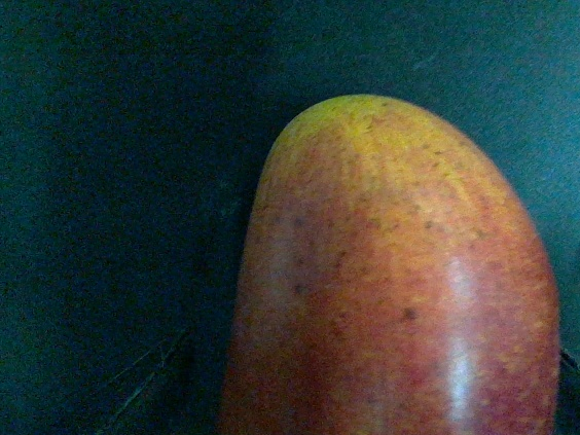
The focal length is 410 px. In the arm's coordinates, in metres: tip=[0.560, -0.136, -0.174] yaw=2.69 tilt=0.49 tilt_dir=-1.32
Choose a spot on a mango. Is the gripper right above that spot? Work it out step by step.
Mango: pixel (391, 310)
Spot straight below the gripper: (361, 343)
Gap right in the picture ~ 0.014 m
Gap up in the picture ~ 0.020 m
Picture right, in the arm's axes = (cos(yaw), sin(yaw)) = (cos(2.69), sin(2.69)) = (-0.900, 0.436)
Picture up, in the arm's axes = (-sin(yaw), cos(yaw)) = (-0.436, -0.900)
Move = gap right * picture right + gap up * picture up = 0.014 * (-0.900, 0.436) + 0.020 * (-0.436, -0.900) = (-0.021, -0.012) m
Goal = tip + move = (0.560, -0.136) + (-0.021, -0.012) = (0.539, -0.148) m
Length of the move = sqrt((-0.021)**2 + (-0.012)**2) = 0.024 m
Lined up (within 0.02 m)? 0.024 >= 0.02, so no
